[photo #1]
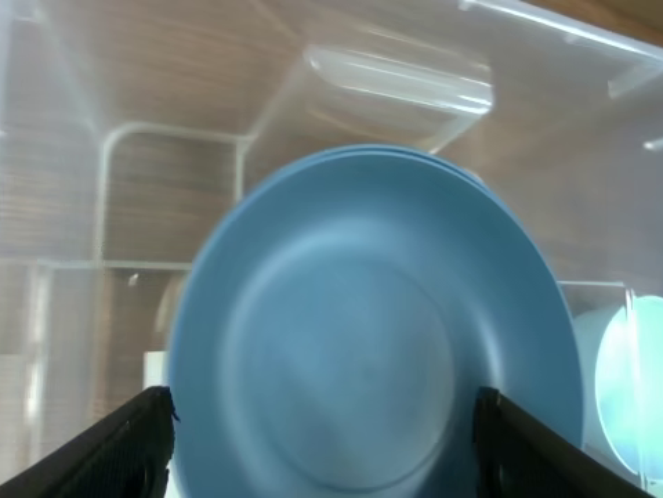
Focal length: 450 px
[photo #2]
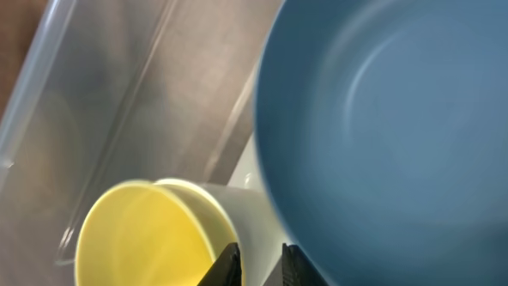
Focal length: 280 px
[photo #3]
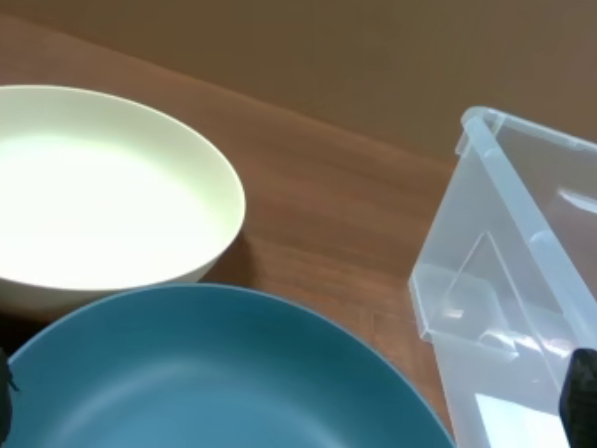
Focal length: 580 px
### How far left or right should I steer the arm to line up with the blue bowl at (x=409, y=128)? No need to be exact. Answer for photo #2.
It's 9 cm to the right.

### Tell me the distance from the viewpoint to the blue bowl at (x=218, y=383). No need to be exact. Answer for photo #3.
The depth is 29 cm.

